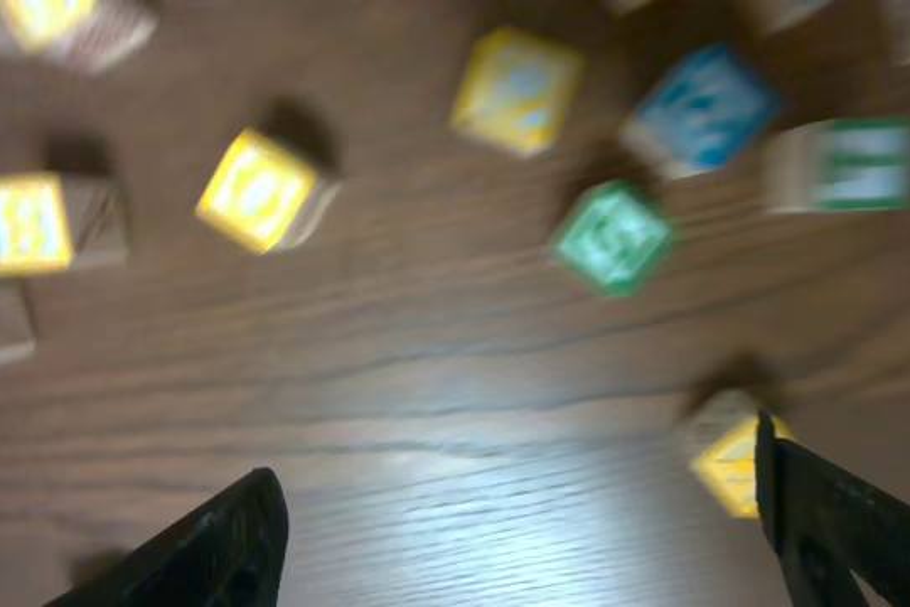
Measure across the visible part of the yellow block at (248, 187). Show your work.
Actual size ≈ 3.0 cm
Opposite edges: (218, 168), (293, 216)
Apparent size = √((293 - 218)² + (216 - 168)²) = 89 px
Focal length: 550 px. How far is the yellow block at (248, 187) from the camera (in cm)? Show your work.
Distance from the camera = focal length × actual size / apparent size = 550 × 3.0 / 89 = 18.5 cm
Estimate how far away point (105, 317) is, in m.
0.227
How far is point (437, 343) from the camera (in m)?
0.227
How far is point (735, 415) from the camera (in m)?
0.208
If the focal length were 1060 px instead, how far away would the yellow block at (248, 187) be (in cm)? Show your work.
Distance from the camera = focal length × actual size / apparent size = 1060 × 3.0 / 89 = 35.7 cm
